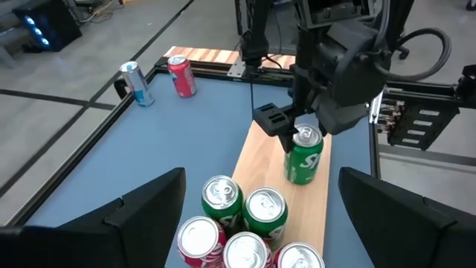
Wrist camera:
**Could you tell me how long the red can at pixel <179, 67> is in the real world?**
approx. 13.1 centimetres

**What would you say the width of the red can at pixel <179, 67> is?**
approx. 6.4 centimetres

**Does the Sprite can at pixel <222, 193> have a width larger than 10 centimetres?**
no

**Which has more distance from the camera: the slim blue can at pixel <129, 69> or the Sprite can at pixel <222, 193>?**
the slim blue can

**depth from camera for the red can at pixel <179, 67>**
approx. 72.0 centimetres

